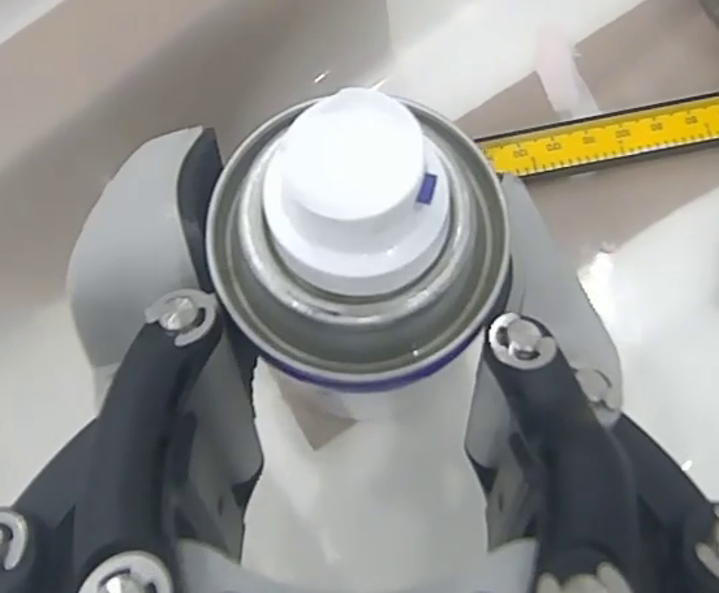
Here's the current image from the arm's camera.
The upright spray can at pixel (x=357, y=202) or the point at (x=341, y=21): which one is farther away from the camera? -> The point at (x=341, y=21).
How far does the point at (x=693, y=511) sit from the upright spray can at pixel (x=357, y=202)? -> Roughly 5.7 cm.
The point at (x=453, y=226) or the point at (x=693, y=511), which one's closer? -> The point at (x=693, y=511).
